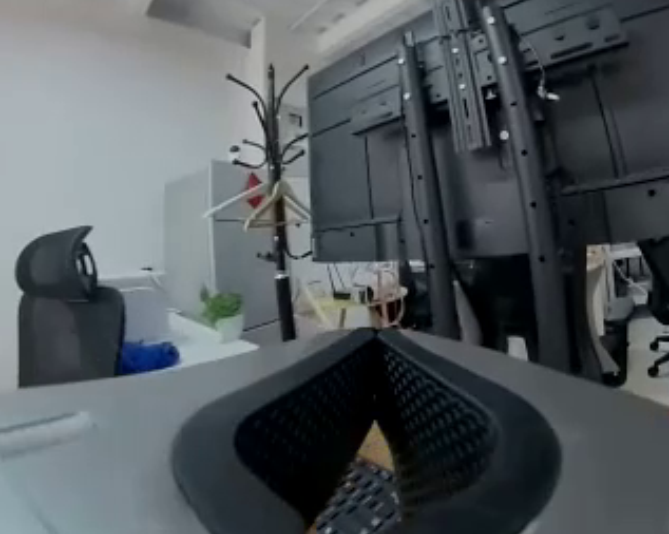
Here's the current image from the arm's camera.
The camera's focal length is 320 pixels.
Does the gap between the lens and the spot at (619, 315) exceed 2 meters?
no
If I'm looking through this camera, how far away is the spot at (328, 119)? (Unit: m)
Estimated at 0.97 meters.
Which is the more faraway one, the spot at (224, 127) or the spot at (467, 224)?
The spot at (224, 127) sits farther back.
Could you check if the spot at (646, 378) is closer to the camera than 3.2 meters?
yes
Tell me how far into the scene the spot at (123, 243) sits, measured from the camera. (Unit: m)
Its depth is about 1.76 meters.
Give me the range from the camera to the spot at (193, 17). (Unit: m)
The depth is 1.90 meters.
